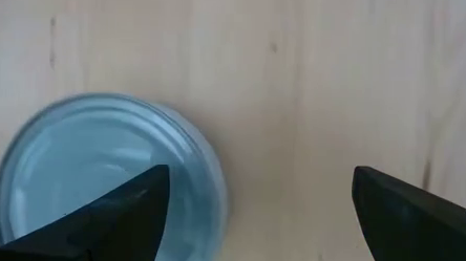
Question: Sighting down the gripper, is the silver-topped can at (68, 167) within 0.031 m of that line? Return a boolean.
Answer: False

